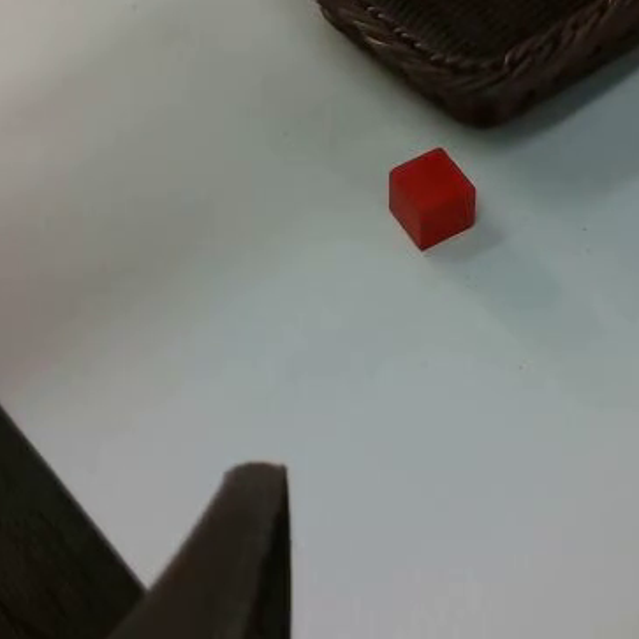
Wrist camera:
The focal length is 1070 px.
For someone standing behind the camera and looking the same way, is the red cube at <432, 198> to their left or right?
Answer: Right.
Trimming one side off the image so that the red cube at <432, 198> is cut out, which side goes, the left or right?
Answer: Right.
